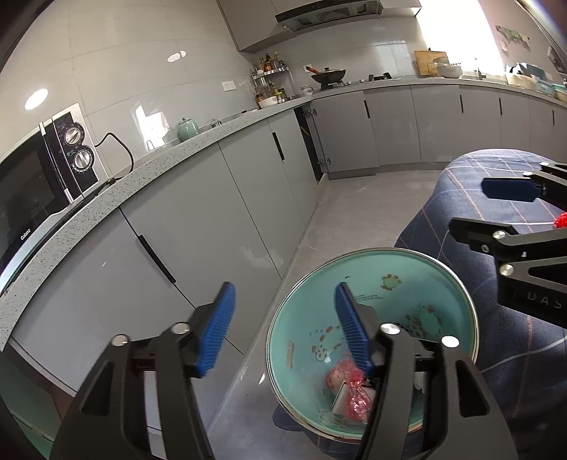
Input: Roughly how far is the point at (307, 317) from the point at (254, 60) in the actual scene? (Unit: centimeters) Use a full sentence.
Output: The segment joining the point at (307, 317) and the point at (254, 60) has a length of 252.2 centimeters.
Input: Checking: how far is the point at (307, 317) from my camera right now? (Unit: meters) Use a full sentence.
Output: Along the camera's viewing axis, the point at (307, 317) is 0.278 meters out.
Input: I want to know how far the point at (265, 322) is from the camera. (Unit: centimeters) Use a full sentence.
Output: The distance between the lens and the point at (265, 322) is 87.1 centimeters.
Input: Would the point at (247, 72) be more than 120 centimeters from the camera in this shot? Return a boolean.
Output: True
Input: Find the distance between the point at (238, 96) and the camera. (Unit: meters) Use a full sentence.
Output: The camera is separated from the point at (238, 96) by 1.623 meters.
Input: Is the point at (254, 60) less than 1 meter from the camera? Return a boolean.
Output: False
